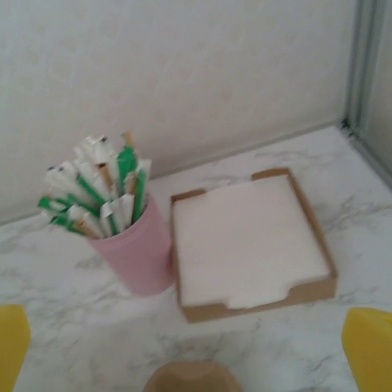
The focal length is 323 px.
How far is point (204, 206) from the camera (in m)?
0.537
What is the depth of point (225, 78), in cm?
58.3
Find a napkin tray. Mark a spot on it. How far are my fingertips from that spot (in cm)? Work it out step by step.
Where the fingertips would meet: at (185, 320), depth: about 9.3 cm
Napkin tray: at (249, 245), depth: about 46.6 cm
Ahead = object depth - fingertip depth = 46.6 - 9.3 = 37.3 cm
Right of the fingertips: about 9.4 cm
Down from the fingertips: about 3.2 cm
Total distance = sqrt(ahead^2 + right^2 + down^2) = sqrt(37.3^2 + 9.4^2 + 3.2^2) = 38.6 cm
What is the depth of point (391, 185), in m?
0.533
